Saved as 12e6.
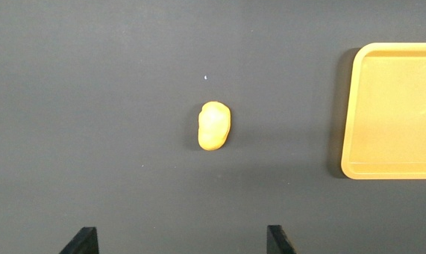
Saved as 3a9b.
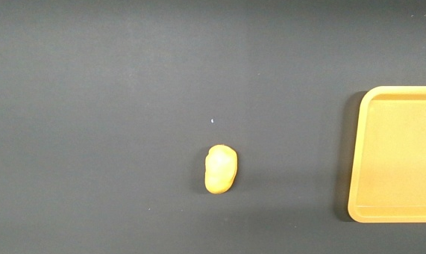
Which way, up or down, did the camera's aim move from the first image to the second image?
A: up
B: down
A
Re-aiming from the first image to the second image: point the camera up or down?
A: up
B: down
A
